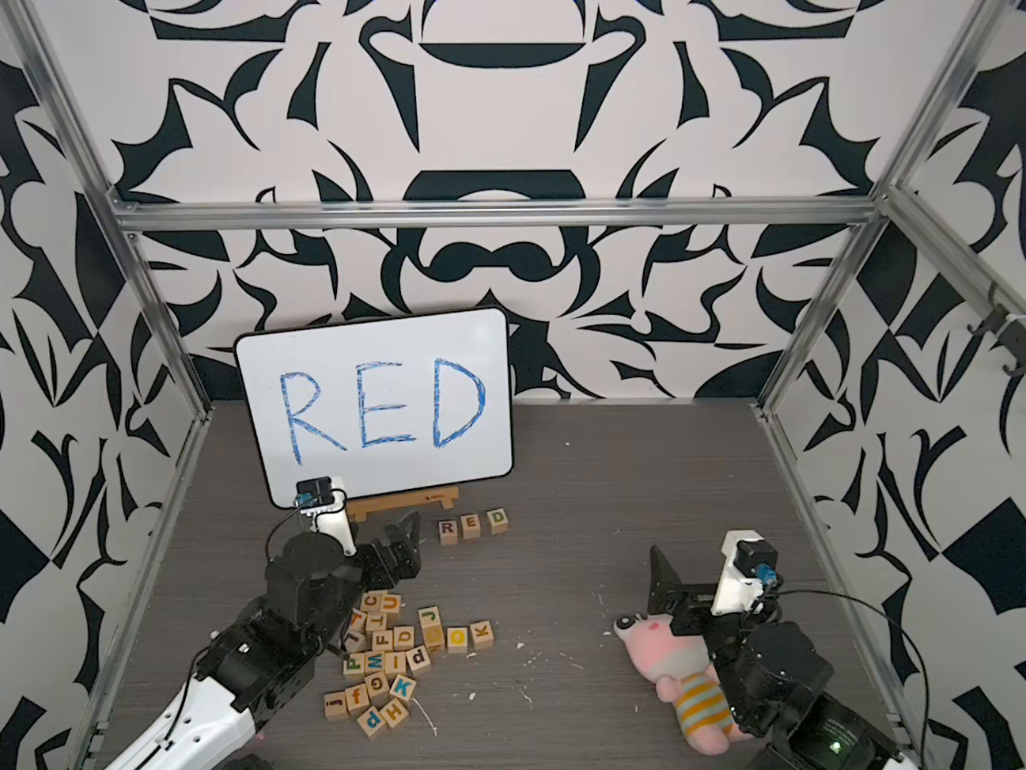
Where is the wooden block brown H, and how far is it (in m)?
(393, 712), 0.819 m
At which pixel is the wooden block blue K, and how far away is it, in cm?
(403, 687), 84.2 cm
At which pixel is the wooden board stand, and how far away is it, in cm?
(447, 498), 103.7 cm
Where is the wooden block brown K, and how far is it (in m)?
(482, 635), 0.891 m
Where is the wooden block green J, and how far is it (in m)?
(429, 617), 0.906 m
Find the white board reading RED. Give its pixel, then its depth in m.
(361, 410), 0.953 m
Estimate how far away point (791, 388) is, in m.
1.212
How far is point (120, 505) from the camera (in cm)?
100.6
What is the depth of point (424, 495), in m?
1.020
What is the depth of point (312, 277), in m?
1.046
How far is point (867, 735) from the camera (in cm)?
54.6
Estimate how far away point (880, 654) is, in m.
0.955
